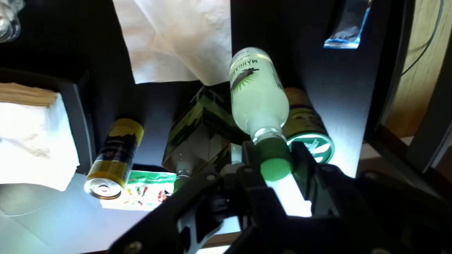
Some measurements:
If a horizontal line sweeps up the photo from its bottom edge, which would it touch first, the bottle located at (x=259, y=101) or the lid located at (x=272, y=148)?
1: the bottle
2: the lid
2
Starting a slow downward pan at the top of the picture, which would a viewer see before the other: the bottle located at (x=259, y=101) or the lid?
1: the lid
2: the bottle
2
